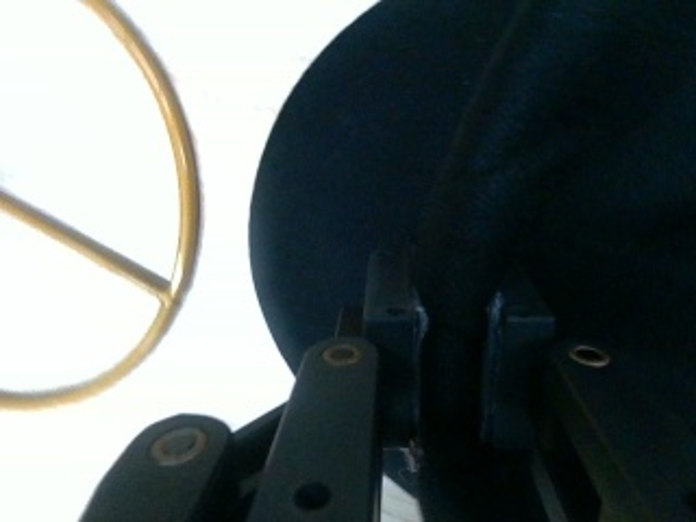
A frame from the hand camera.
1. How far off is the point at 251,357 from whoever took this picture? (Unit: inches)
6.5 inches
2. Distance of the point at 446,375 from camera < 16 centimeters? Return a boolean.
true
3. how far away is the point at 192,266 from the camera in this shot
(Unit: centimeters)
16.4 centimeters
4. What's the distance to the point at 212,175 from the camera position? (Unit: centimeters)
15.7 centimeters
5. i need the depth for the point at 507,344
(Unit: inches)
3.0 inches
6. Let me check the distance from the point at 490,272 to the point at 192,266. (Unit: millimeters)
111 millimeters
